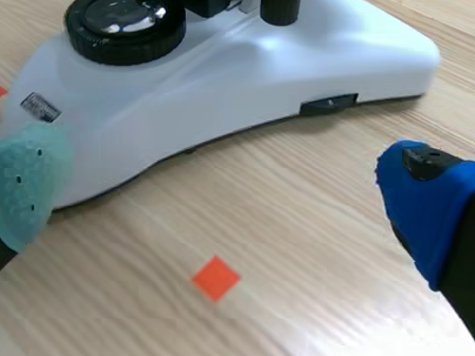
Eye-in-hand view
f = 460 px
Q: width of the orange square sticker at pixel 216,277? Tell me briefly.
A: Something like 19 millimetres.
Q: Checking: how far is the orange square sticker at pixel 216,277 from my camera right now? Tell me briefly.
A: Roughly 243 millimetres from the viewpoint.
